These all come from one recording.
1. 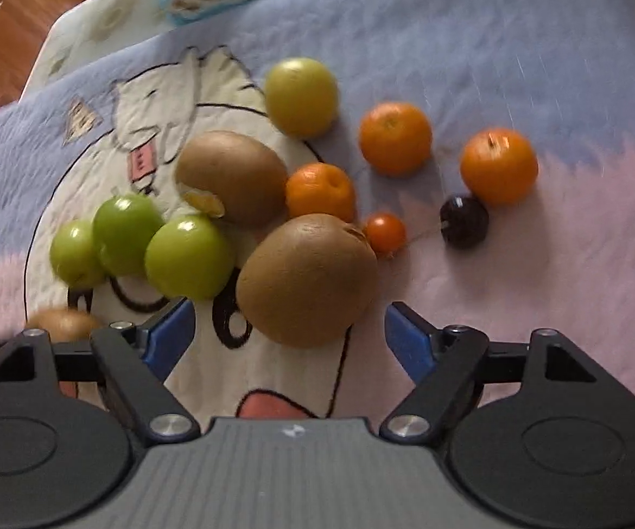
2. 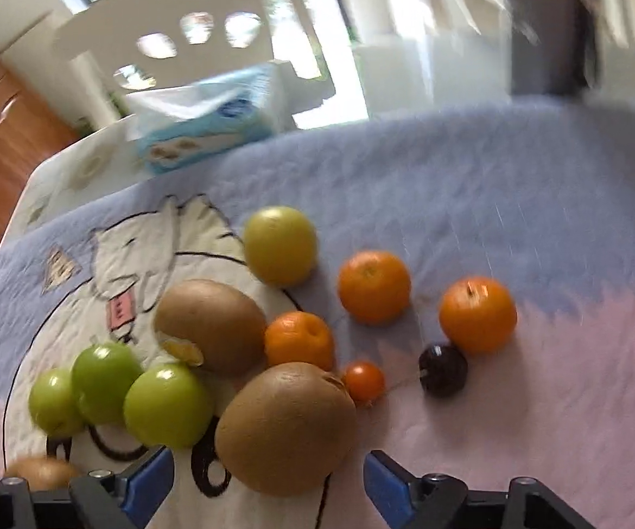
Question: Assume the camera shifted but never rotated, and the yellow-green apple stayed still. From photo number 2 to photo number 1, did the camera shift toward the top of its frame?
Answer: no

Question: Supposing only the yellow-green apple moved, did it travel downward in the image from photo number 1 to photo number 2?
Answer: yes

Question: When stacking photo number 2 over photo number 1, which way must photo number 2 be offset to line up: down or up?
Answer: up

